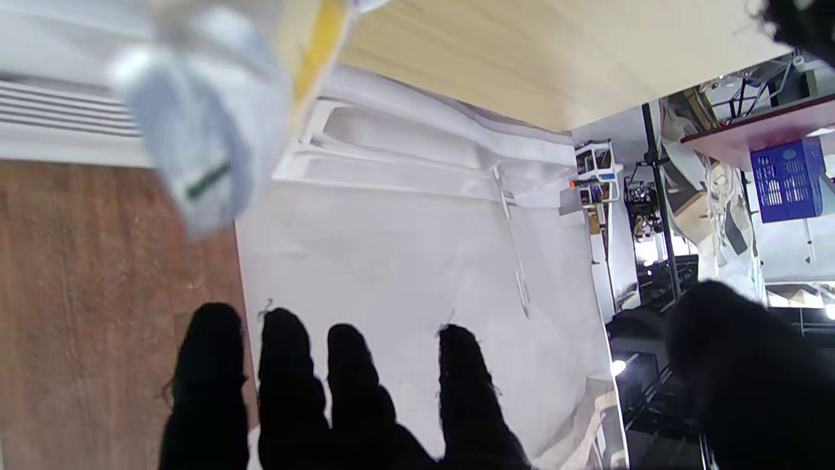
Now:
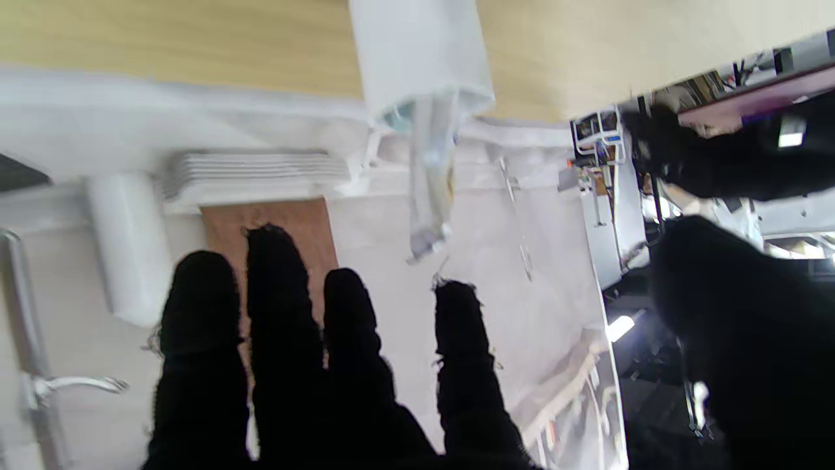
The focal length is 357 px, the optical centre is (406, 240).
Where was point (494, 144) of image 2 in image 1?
[488, 150]
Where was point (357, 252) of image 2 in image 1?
[284, 261]
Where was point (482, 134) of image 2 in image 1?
[473, 135]
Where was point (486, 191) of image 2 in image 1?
[475, 201]
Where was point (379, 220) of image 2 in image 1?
[324, 221]
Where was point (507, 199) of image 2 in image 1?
[500, 214]
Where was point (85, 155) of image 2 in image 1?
out of view
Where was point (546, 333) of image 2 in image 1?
[544, 385]
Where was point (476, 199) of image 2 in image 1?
[462, 209]
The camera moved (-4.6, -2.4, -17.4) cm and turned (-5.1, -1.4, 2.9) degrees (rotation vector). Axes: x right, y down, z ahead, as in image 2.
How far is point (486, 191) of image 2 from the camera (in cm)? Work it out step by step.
In image 1: (475, 201)
Lens distortion: small
Corrected for the turn = (475, 201) rotated by (5.1, 1.4, -2.9) degrees = (482, 164)
Disparity in y = 164 − 191 = -27 px
Pixels from centre = 164 − 240 = -76 px
Depth = (focal length × move down − pixels from centre × move ahead) ÷ disparity = (357 × (-2.4) − (-76) × (-17.4)) ÷ (-27) = (-856.8 − 1322.4) ÷ (-27) = -2179.2 ÷ (-27) = 80.7 cm
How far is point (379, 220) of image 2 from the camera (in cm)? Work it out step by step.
In image 1: (324, 221)
Lens distortion: small
Corrected for the turn = (324, 221) rotated by (5.1, 1.4, -2.9) degrees = (331, 193)
Disparity in x = 331 − 379 = -48 px
Pixels from centre = 331 − 406 = -75 px
Depth = (focal length × move right − pixels from centre × move ahead) ÷ disparity = (357 × (-4.6) − (-75) × (-17.4)) ÷ (-48) = (-1642.2 − 1305) ÷ (-48) = -2947.2 ÷ (-48) = 61.4 cm
